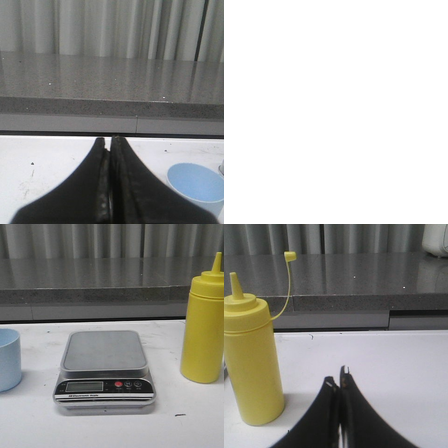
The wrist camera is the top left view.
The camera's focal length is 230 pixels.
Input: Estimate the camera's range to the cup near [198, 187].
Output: I'd estimate 13.2 in.
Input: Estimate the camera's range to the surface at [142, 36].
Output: I'd estimate 43.5 in.
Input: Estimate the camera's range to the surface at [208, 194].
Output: I'd estimate 12.8 in.
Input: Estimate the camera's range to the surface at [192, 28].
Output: I'd estimate 42.9 in.
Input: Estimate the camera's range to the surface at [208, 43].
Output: I'd estimate 44.6 in.
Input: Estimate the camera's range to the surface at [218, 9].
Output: I'd estimate 42.6 in.
